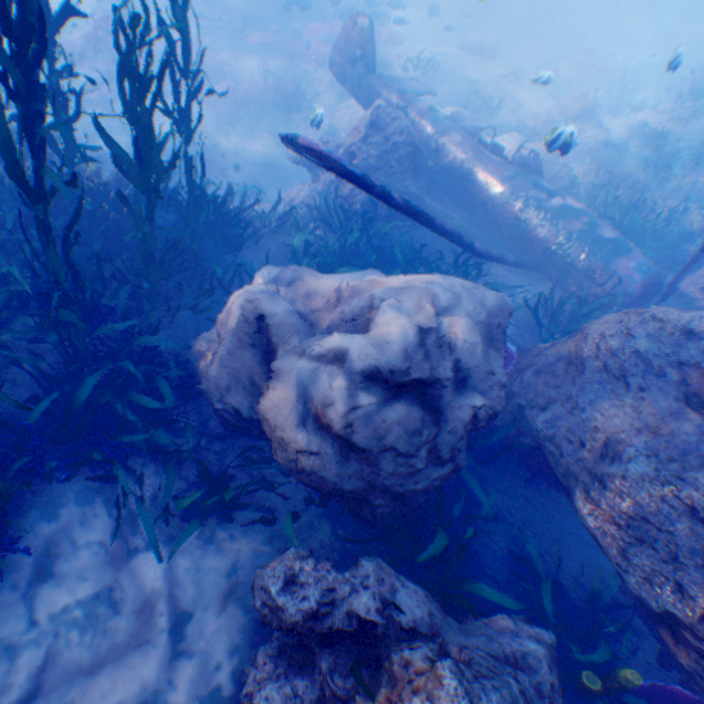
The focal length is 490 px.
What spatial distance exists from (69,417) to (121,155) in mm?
2948

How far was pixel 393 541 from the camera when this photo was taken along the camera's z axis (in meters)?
4.93

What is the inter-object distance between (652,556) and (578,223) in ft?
22.7

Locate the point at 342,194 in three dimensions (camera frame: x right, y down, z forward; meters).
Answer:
(-0.24, -3.41, 10.49)

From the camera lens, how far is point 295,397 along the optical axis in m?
4.11

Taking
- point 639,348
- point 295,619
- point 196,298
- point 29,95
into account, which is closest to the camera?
point 295,619

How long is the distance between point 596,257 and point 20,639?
32.4 ft

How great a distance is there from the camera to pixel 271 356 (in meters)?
4.83

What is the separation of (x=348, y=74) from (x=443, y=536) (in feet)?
44.0

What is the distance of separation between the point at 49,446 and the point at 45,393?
0.65 m

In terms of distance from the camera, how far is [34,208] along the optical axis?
4312 mm

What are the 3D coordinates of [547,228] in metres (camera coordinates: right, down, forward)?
(3.71, -2.40, 9.80)

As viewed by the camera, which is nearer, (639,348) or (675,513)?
(675,513)

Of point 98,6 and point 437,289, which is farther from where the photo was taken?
point 98,6

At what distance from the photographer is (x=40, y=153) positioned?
404 cm

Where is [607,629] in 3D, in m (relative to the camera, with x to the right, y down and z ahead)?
(2.39, 2.64, 5.03)

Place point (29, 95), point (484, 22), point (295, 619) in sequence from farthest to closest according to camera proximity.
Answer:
1. point (484, 22)
2. point (29, 95)
3. point (295, 619)

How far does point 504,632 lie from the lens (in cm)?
389

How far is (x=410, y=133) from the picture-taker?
10.2 meters

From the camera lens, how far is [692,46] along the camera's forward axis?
36970mm

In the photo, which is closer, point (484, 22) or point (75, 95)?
point (75, 95)

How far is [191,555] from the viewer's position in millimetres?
4875

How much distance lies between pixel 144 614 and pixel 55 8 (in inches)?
1055
